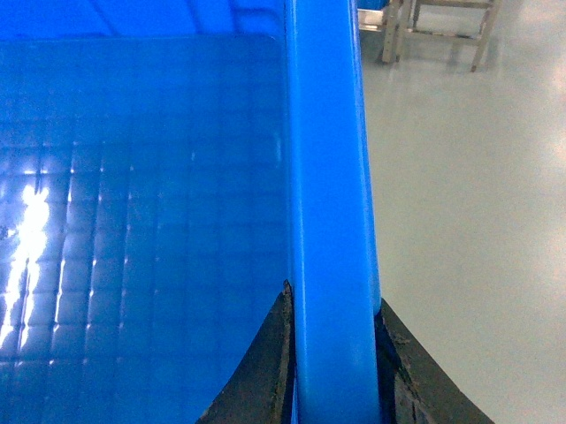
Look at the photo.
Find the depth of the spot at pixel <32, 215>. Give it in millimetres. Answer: That's 240 millimetres.
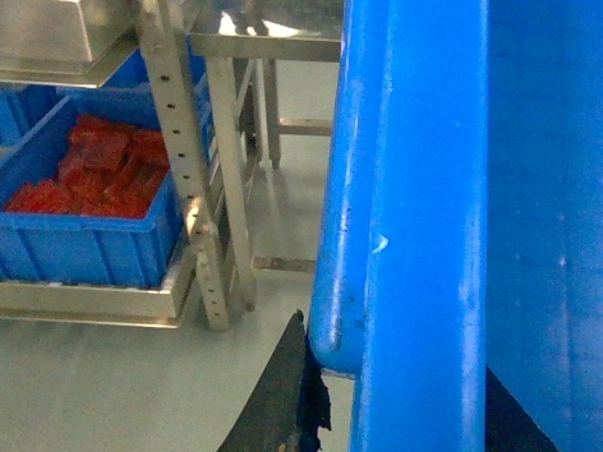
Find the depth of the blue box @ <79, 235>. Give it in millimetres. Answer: That's 906 millimetres.
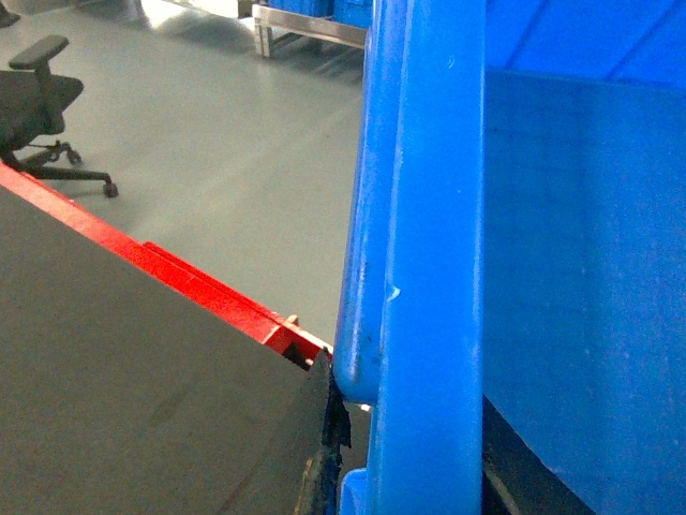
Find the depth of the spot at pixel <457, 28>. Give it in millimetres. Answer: That's 80 millimetres.
